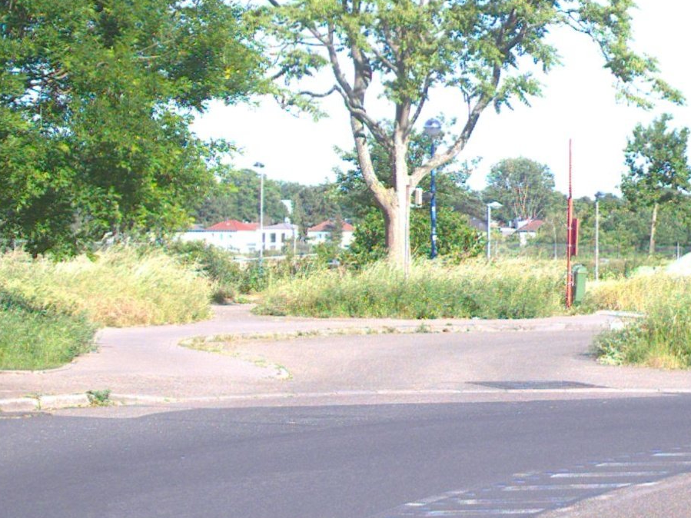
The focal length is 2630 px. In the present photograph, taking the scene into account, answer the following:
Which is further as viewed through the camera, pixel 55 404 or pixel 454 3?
pixel 454 3

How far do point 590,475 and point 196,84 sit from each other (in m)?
15.0

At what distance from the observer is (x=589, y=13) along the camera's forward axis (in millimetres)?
52871

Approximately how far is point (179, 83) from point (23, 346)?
3.68m

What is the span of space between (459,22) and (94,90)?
19.2m

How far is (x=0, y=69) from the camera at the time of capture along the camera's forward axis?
1244 inches

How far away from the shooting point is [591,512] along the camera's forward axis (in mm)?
15339

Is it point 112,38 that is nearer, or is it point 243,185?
point 112,38

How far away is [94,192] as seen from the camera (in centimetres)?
3196

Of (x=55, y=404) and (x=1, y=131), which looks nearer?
(x=55, y=404)

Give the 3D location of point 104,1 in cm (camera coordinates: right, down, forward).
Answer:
(-276, -295, 3054)

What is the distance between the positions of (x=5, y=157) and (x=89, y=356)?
2504 millimetres

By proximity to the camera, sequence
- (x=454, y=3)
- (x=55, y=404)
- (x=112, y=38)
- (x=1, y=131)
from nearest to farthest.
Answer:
(x=55, y=404), (x=112, y=38), (x=1, y=131), (x=454, y=3)

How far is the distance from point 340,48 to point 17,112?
810 inches

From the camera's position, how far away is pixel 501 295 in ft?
170

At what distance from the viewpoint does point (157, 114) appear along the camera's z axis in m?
31.1

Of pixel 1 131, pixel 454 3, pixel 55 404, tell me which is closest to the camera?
pixel 55 404

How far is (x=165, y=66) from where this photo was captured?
106 ft

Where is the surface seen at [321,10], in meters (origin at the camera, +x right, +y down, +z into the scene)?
(-0.46, -4.76, 50.89)

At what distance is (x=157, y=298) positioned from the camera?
45581 millimetres

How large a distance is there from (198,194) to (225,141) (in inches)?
43.1

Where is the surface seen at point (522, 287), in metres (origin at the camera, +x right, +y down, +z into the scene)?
(3.54, 0.58, 52.68)

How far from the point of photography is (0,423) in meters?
22.3
